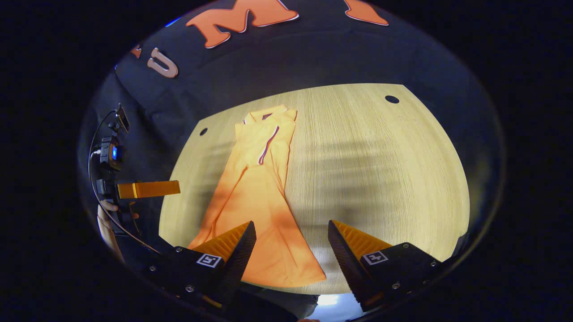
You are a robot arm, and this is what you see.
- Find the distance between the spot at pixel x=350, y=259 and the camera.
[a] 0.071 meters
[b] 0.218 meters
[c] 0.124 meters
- a
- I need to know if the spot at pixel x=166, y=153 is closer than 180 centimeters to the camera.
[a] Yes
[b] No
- a
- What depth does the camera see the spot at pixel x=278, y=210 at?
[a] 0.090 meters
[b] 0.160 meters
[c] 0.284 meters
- c
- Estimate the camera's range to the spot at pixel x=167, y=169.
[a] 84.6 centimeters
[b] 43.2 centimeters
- a
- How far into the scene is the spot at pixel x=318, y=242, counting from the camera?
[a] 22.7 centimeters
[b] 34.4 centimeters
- a
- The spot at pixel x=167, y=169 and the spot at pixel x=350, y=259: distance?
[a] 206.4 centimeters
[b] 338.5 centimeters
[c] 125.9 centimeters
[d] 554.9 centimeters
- c
